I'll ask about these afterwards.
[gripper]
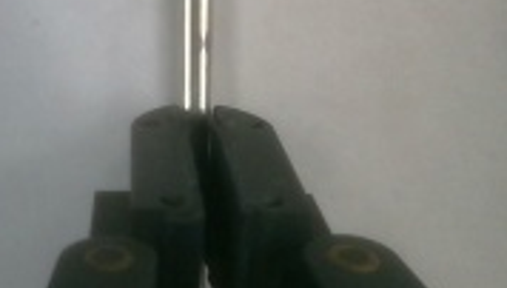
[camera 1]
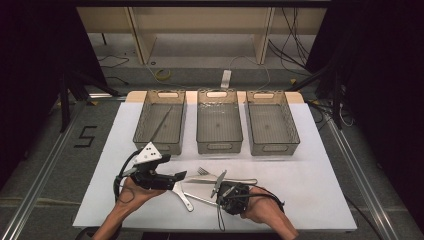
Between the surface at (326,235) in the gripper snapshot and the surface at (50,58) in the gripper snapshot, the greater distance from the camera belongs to the surface at (50,58) in the gripper snapshot.
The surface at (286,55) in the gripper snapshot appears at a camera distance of 12 centimeters.
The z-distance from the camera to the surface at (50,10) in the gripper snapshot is 11 centimeters.
